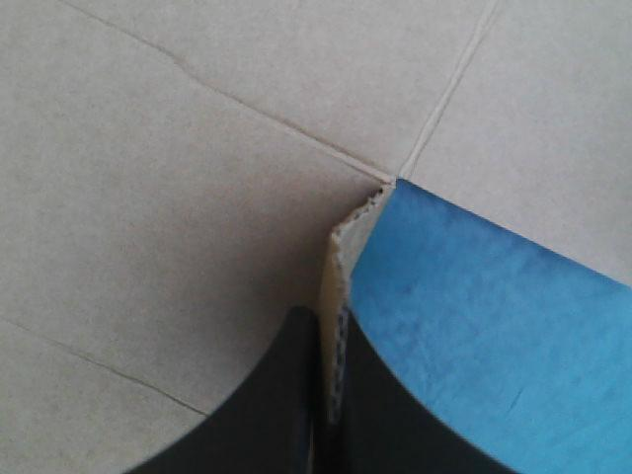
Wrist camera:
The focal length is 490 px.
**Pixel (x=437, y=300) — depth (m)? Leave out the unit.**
0.17

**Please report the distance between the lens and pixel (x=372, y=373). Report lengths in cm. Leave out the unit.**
9

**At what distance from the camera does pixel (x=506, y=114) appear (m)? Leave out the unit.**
0.16

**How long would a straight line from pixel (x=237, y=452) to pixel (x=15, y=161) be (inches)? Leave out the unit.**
5

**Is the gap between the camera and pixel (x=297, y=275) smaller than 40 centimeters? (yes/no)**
Yes

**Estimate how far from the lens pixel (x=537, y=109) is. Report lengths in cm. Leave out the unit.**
16

